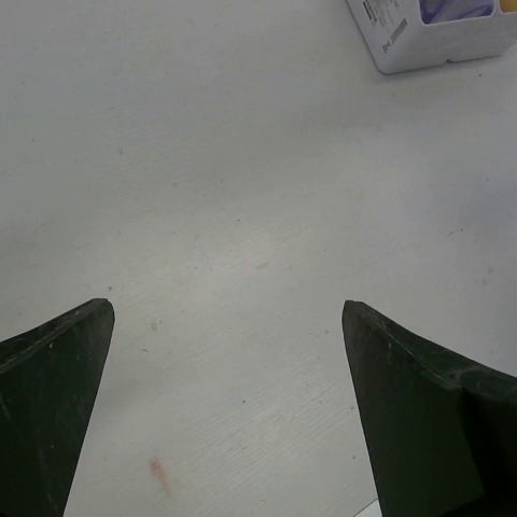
Question: What is the depth gap between the gripper fingertips and the white box at x=403, y=43, along the approach direction only? No need to be exact.
Answer: ~343 millimetres

Question: I'm aiming for the white box at x=403, y=43: left or right from here?
Answer: right

